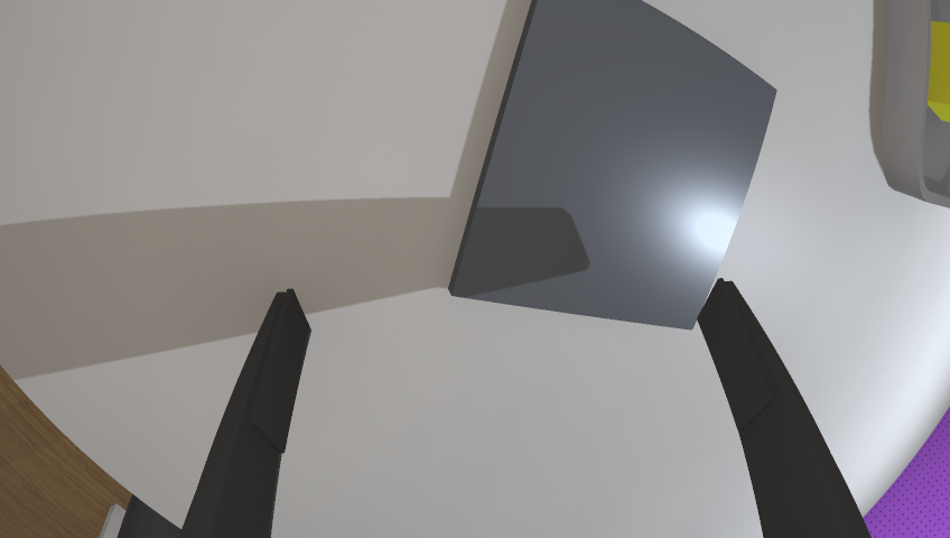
From the hand's current position, the tray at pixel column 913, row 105 is to the right.
Point column 734, row 269 lies roughly 9.2 cm from the fingertips.
The tile at pixel column 613, row 167 sits 4.4 cm from the gripper's fingertips.
The camera sees the tray at a depth of 11.9 cm.
For alignment with point column 55, row 45, the direction of travel is left.
Looking down the gripper's axis, the fingertips are behind point column 900, row 5 by 9.5 cm.
Taken left-right from the claw, point column 900, row 5 is located 19.1 cm right.
The approach-axis offset between the TCP and point column 55, row 45 is 2.0 cm.
